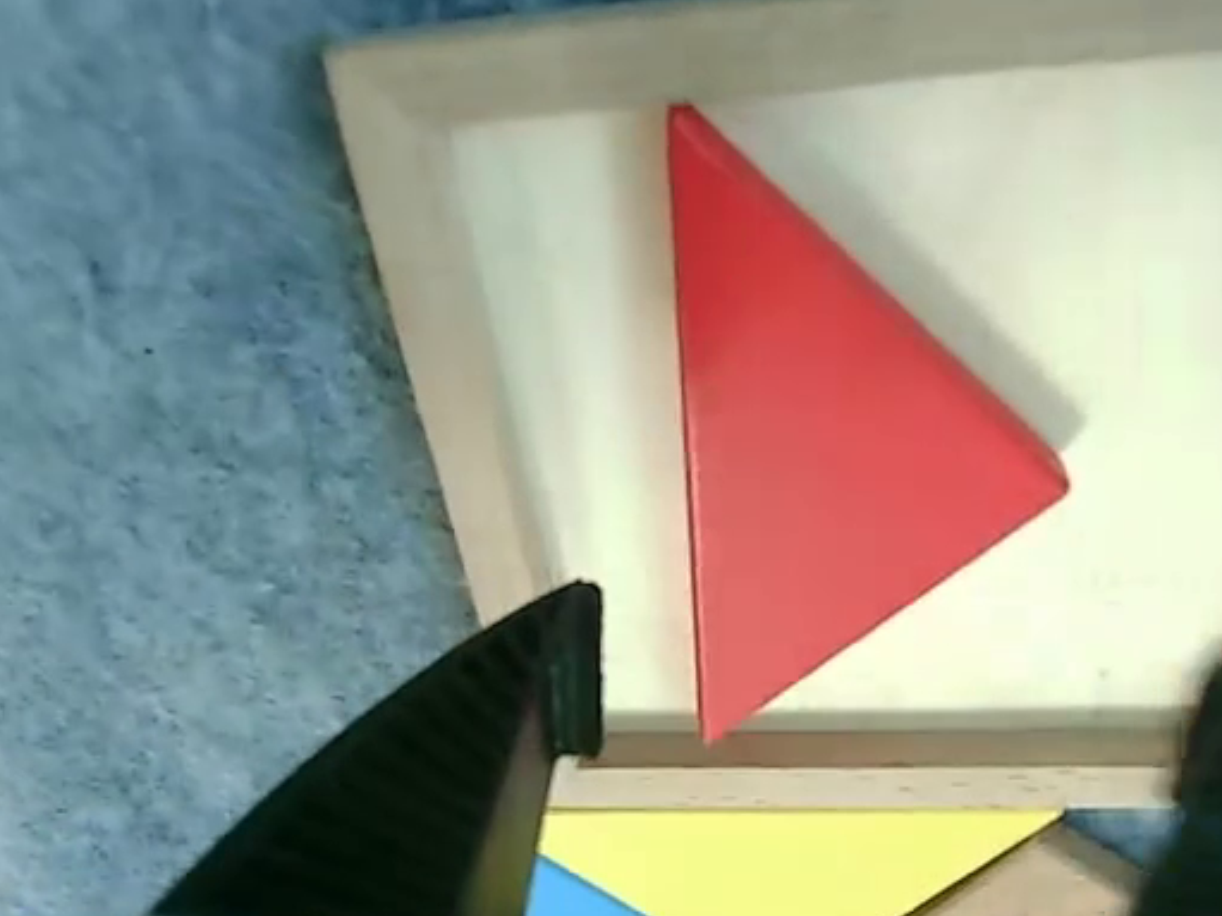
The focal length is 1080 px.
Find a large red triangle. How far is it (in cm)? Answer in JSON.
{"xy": [838, 441], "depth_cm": 13.7}
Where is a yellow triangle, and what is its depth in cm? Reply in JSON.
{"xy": [790, 871], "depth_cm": 18.0}
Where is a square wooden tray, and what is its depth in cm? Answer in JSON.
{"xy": [412, 297], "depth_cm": 13.3}
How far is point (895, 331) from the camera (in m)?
0.129
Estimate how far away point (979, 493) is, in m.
0.138
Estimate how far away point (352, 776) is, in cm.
9.1
